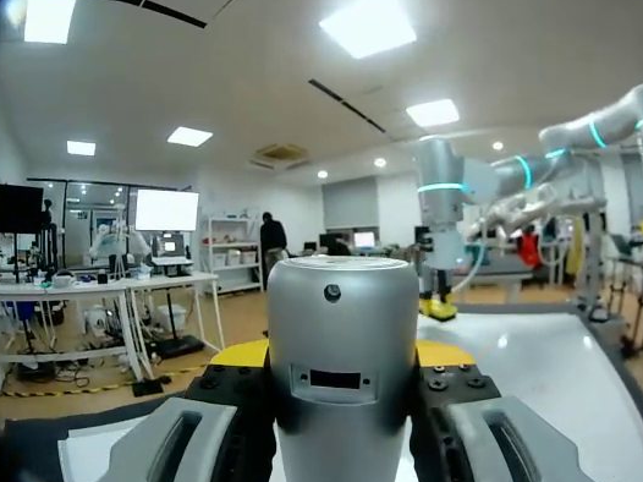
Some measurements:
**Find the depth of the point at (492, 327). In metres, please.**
about 0.51 metres

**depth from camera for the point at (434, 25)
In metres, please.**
about 1.38 metres

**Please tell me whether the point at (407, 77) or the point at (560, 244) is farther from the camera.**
the point at (560, 244)

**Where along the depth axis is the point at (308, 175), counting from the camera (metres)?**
about 5.63 metres

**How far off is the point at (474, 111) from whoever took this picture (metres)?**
about 2.69 metres

